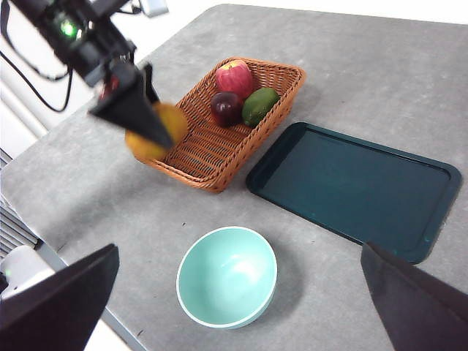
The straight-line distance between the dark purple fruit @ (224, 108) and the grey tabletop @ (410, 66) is 35.1 centimeters.
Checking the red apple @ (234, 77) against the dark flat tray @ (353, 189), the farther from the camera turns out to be the red apple.
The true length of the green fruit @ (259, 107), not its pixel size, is 7.6 centimeters.
